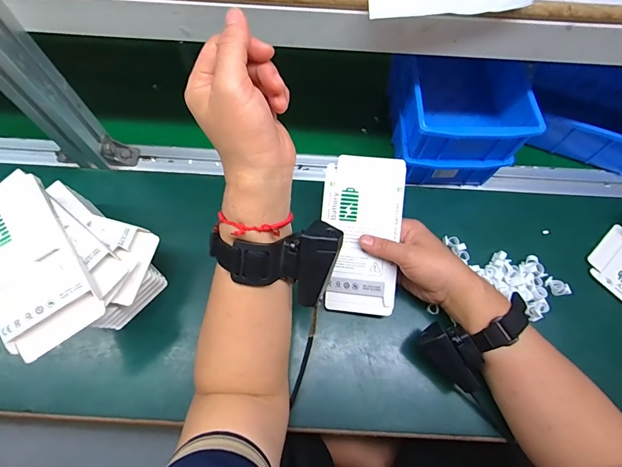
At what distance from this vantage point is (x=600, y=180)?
19.90 inches

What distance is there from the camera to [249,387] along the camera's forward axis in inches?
12.19

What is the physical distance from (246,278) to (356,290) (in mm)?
160

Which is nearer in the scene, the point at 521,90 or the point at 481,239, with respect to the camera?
the point at 521,90

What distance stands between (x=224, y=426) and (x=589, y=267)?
45.3 centimetres

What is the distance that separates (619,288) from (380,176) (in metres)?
0.32

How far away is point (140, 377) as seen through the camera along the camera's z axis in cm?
39.6

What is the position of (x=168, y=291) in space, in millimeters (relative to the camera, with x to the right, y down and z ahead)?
(-170, 69, 435)

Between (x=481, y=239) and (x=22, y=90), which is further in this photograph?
(x=481, y=239)

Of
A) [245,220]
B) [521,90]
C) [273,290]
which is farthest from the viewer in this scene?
[521,90]

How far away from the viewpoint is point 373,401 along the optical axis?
1.284 ft

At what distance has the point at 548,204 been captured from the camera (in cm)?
48.0

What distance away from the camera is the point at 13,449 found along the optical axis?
37.23 inches

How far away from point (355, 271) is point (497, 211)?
220 mm

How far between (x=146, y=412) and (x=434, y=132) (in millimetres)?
420

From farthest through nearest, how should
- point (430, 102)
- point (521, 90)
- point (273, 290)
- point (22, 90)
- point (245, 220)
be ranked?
point (430, 102) → point (521, 90) → point (22, 90) → point (273, 290) → point (245, 220)

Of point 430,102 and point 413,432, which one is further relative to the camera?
point 430,102

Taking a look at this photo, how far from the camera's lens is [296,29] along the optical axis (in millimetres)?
336

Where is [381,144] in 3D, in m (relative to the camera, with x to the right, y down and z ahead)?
(0.100, -0.125, 0.513)

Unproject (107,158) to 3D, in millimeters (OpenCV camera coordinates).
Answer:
(-268, -99, 479)

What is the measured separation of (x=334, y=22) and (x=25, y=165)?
0.44 m

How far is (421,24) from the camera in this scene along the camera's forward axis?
32.3cm

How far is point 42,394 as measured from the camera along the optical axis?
0.38 m
